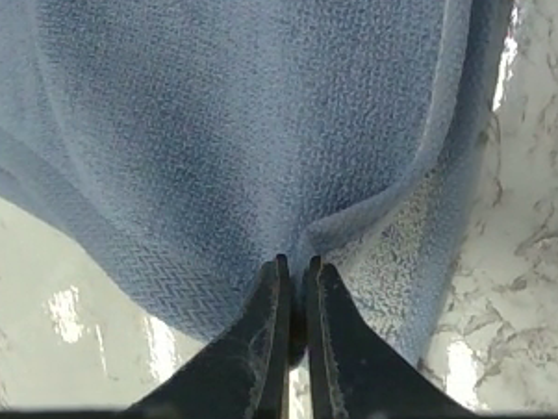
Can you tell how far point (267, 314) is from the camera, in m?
Point (267, 314) sits about 0.115 meters away.

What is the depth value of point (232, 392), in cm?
The camera is 8.5 centimeters from point (232, 392).

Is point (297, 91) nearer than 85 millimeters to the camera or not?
no

